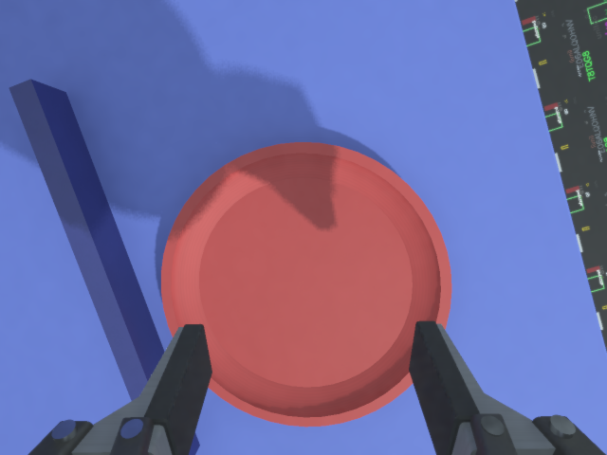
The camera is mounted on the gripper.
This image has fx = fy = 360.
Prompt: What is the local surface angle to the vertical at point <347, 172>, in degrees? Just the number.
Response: 56

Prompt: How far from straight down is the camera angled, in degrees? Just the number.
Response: 7

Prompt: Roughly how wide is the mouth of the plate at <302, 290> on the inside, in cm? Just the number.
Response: 12.1

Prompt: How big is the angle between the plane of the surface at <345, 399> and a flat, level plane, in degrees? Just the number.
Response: 36

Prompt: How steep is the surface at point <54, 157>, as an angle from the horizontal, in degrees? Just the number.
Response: 1

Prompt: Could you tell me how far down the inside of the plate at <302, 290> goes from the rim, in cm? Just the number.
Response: 0.8

